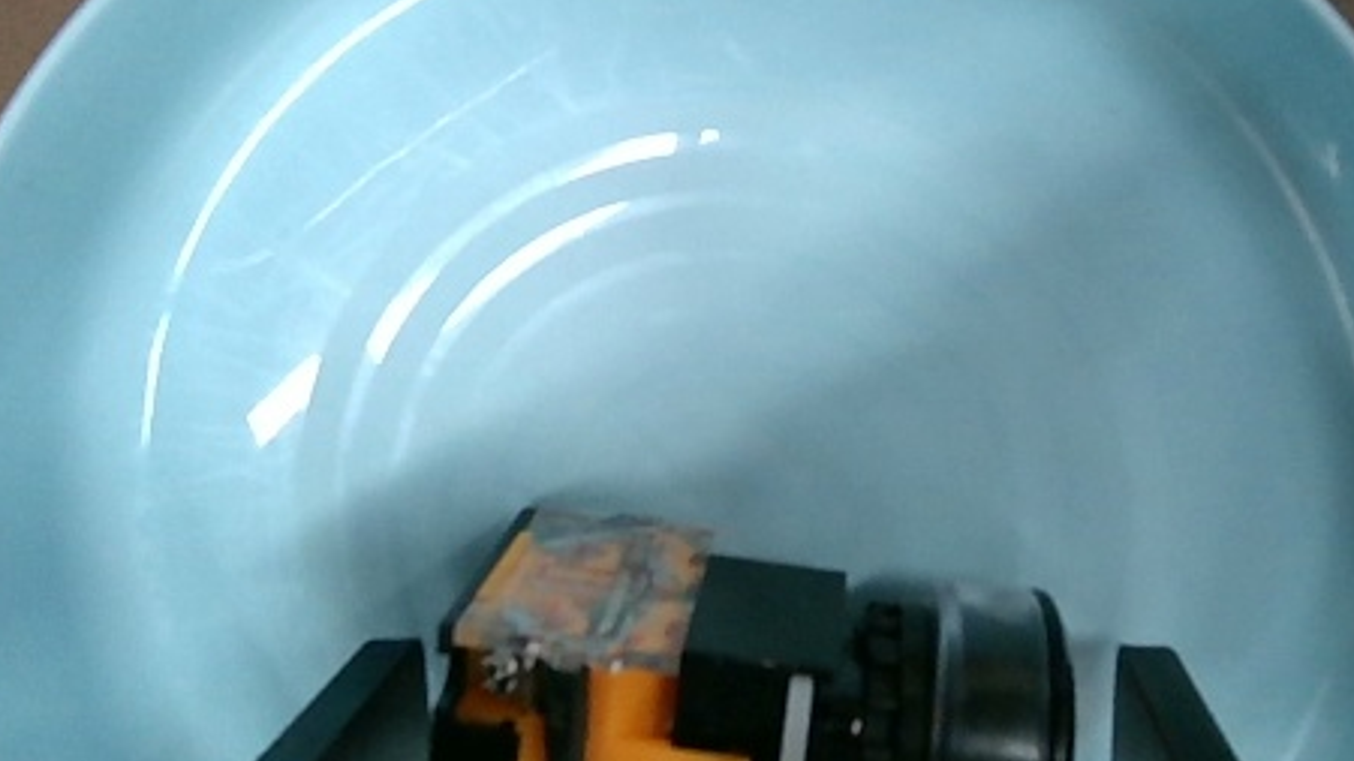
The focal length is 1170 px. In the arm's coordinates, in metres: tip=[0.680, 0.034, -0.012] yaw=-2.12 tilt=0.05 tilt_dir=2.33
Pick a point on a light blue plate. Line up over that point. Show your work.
Light blue plate: pixel (762, 136)
Spot straight below the gripper: (769, 709)
Gap right in the image ≈ 0.003 m
Gap up in the image ≈ 0.081 m
Image right, in the arm's axes = (cos(yaw), sin(yaw)) = (cos(-2.12), sin(-2.12)) = (-0.522, -0.853)
Image up, in the arm's axes = (-sin(yaw), cos(yaw)) = (0.853, -0.522)
Move = gap right × image right + gap up × image up = 0.003 × (-0.522, -0.853) + 0.081 × (0.853, -0.522) = (0.068, -0.045) m
Target = tip + move = (0.680, 0.034) + (0.068, -0.045) = (0.748, -0.011) m
Length of the move = √(0.068² + (-0.045)²) = 0.082 m
Lined up already (within 0.02 m)? 0.082 ≥ 0.02, so no
